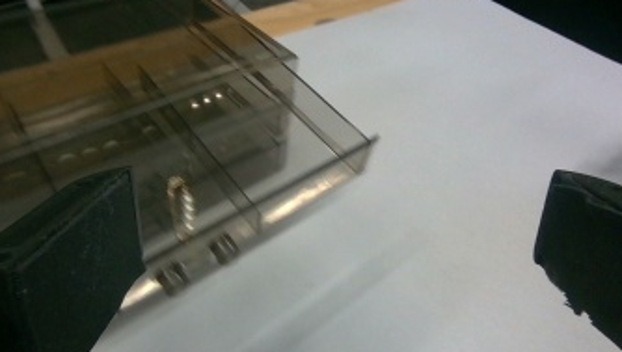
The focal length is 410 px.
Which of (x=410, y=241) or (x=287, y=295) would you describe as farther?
(x=410, y=241)

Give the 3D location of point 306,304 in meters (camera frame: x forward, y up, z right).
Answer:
(0.255, -0.081, -0.003)

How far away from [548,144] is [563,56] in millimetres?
195

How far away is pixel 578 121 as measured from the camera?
426 millimetres

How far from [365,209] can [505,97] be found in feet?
0.780

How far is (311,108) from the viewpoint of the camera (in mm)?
248

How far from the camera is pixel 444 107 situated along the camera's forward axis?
1.364 feet

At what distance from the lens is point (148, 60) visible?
306 mm

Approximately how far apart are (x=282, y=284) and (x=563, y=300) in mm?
194

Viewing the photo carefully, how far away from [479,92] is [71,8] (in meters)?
0.388

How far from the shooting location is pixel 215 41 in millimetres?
301

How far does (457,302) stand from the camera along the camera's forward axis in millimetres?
270

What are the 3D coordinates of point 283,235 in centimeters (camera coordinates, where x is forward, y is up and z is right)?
(28.7, -4.2, -1.9)

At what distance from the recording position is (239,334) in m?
0.237

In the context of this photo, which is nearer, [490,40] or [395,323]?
[395,323]

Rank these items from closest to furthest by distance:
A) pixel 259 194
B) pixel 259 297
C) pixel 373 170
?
pixel 259 297
pixel 259 194
pixel 373 170

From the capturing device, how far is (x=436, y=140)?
0.379 meters

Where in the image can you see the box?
(138,140)
